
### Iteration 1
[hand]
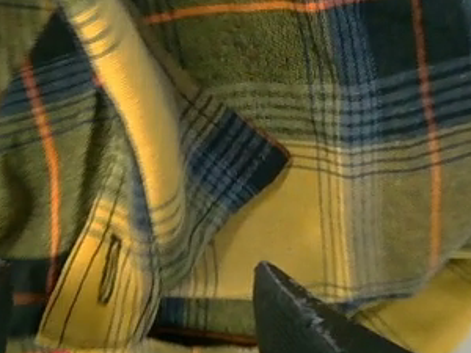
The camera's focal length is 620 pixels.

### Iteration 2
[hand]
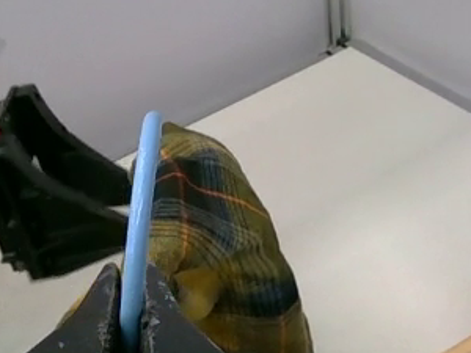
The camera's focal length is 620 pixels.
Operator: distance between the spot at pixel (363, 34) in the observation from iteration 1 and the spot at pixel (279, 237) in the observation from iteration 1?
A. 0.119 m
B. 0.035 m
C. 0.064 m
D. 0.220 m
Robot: C. 0.064 m
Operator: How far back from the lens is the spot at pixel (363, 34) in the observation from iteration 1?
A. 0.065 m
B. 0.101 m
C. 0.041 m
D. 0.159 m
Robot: D. 0.159 m
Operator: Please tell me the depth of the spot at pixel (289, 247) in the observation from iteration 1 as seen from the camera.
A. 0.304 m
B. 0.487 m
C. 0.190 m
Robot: C. 0.190 m
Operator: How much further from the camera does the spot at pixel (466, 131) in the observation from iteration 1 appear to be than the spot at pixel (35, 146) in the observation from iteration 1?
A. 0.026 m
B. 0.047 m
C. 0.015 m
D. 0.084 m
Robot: A. 0.026 m
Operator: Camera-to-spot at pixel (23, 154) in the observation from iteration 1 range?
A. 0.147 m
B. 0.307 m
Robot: A. 0.147 m
